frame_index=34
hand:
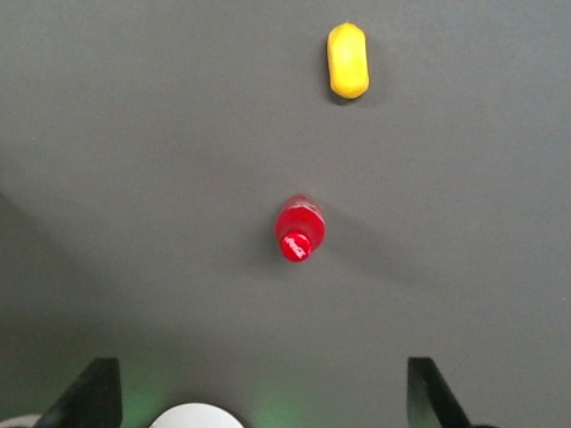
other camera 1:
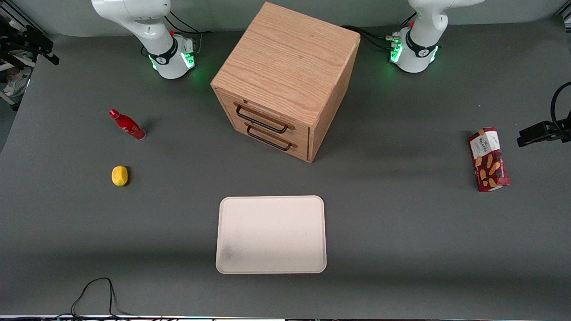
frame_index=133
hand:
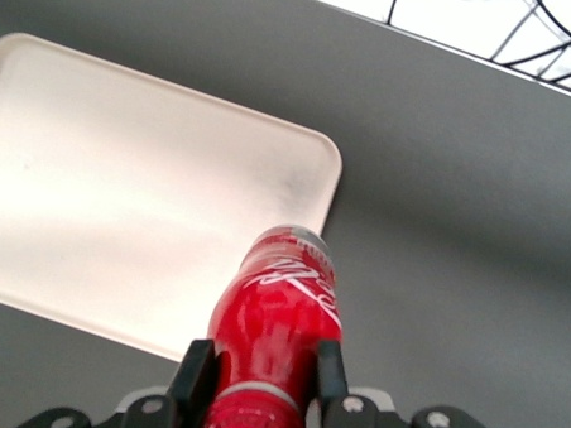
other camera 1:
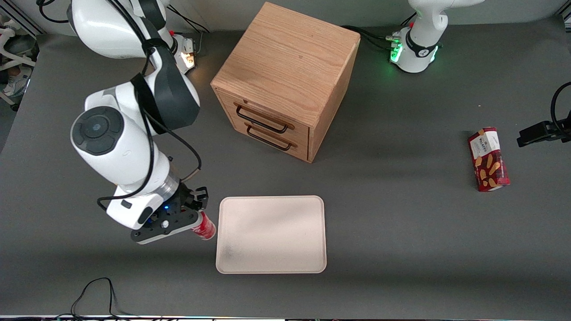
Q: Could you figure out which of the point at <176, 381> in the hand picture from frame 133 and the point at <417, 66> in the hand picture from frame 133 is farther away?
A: the point at <417, 66> in the hand picture from frame 133
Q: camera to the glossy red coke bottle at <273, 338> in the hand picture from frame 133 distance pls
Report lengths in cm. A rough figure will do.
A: 14 centimeters
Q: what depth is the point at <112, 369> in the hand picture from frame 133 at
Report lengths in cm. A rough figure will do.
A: 50 centimeters
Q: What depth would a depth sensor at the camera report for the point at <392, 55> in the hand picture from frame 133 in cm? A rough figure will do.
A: 51 centimeters
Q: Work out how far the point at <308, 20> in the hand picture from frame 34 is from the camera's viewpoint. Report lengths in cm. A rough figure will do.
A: 57 centimeters
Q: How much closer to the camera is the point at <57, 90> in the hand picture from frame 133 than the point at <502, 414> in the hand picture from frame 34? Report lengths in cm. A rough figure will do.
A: 14 centimeters
